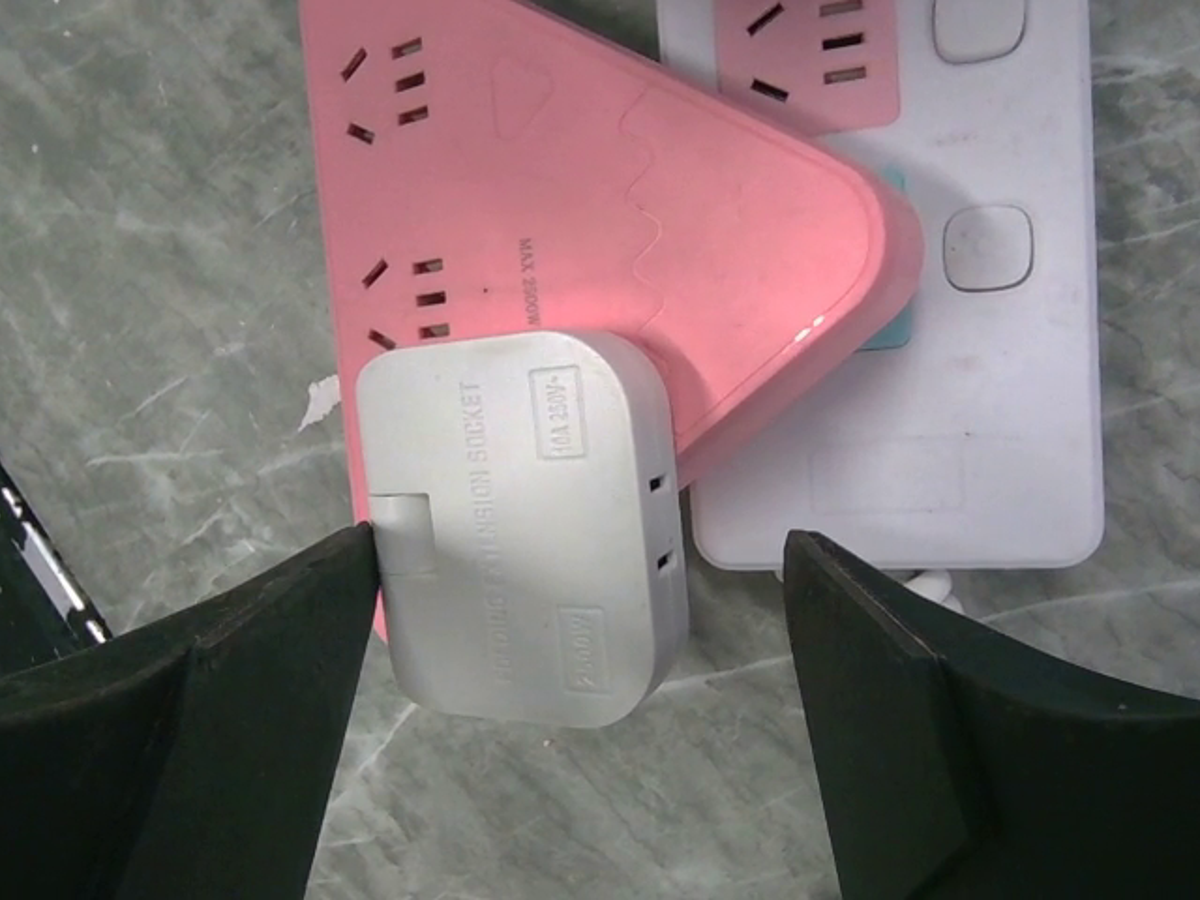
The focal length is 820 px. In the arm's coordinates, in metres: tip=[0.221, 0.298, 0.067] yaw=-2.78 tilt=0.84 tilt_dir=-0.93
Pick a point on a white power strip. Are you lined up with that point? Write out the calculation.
White power strip: pixel (929, 460)
Spot straight below the gripper: (583, 548)
Gap right in the image ~ 0.060 m
Gap up in the image ~ 0.016 m
Image right, in the arm's axes = (cos(yaw), sin(yaw)) = (cos(-2.78), sin(-2.78)) = (-0.935, -0.354)
Image up, in the arm's axes = (-sin(yaw), cos(yaw)) = (0.354, -0.935)
Move = gap right * image right + gap up * image up = 0.060 * (-0.935, -0.354) + 0.016 * (0.354, -0.935) = (-0.050, -0.036) m
New position = tip + move = (0.221, 0.298) + (-0.050, -0.036) = (0.171, 0.262) m
Distance to move = sqrt((-0.050)**2 + (-0.036)**2) = 0.062 m
Lined up (within 0.02 m)? 0.062 >= 0.02, so no
